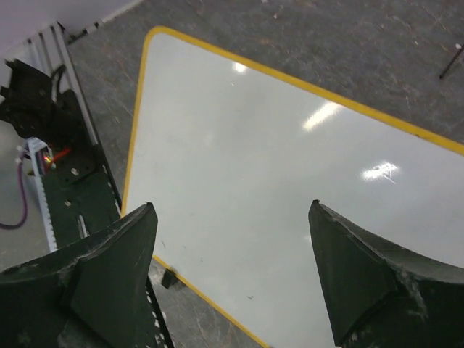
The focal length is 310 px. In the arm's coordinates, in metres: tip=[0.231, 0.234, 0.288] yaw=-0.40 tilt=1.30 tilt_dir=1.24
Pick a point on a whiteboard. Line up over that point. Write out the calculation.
Whiteboard: at (254, 144)
Spot straight below the gripper: (275, 260)
Gap right in the image ≈ -0.007 m
Gap up in the image ≈ 0.094 m
Image right, in the arm's axes = (cos(yaw), sin(yaw)) = (cos(-0.40), sin(-0.40)) = (0.921, -0.389)
Image up, in the arm's axes = (-sin(yaw), cos(yaw)) = (0.389, 0.921)
Move = gap right × image right + gap up × image up = -0.007 × (0.921, -0.389) + 0.094 × (0.389, 0.921) = (0.030, 0.089) m
Goal = tip + move = (0.231, 0.234) + (0.030, 0.089) = (0.261, 0.323) m
Length of the move = √(0.030² + 0.089²) = 0.094 m
Lined up already (within 0.02 m)? 0.094 ≥ 0.02, so no
